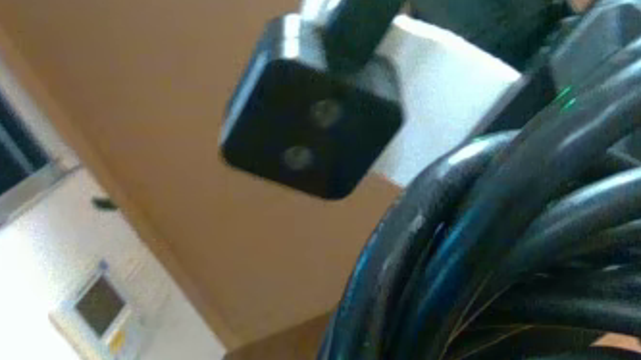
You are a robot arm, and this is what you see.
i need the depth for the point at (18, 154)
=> 35.8 inches
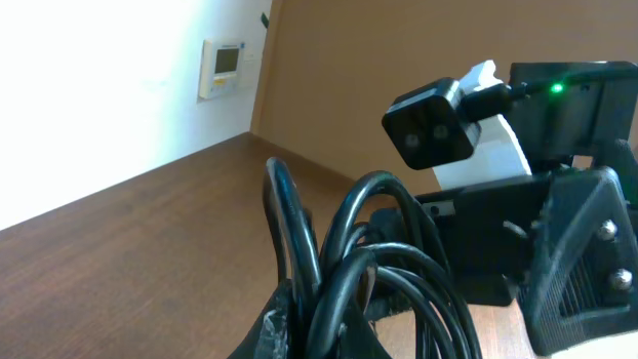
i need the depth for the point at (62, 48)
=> 17.5 inches
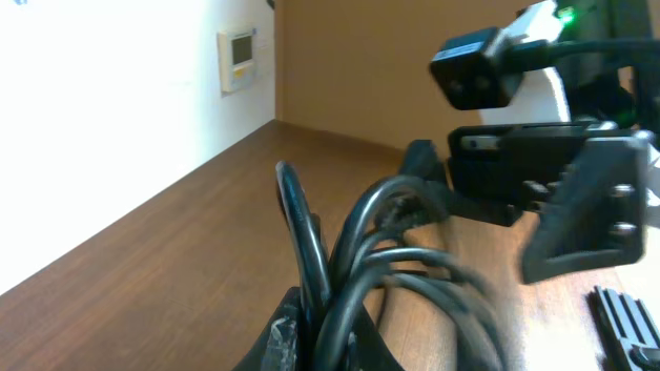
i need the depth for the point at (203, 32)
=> 25.5 inches
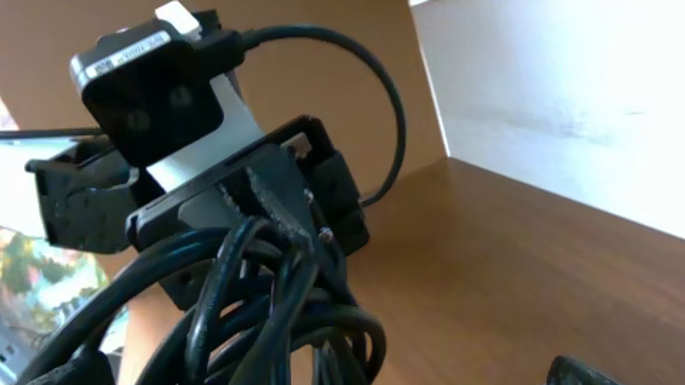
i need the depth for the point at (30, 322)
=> 95.4 inches
